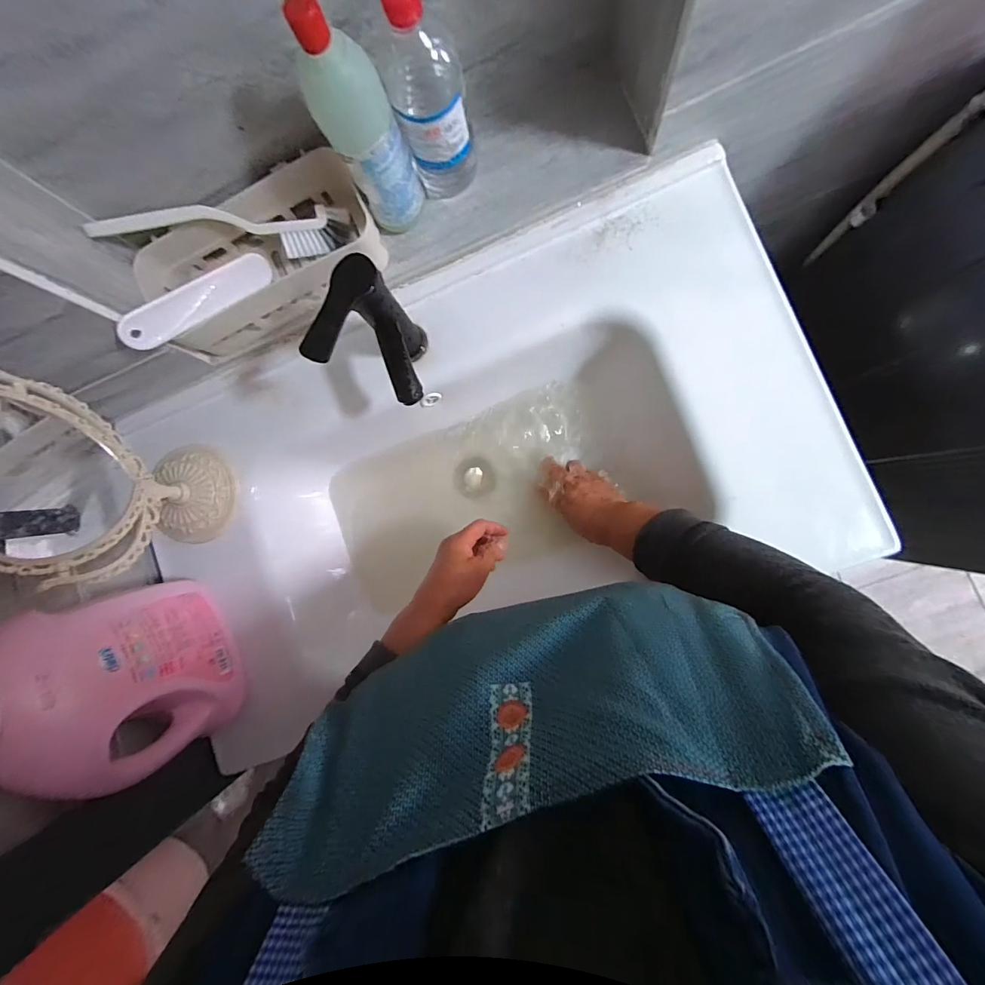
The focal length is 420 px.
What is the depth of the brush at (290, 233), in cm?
45.9
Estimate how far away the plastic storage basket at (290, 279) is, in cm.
47.3
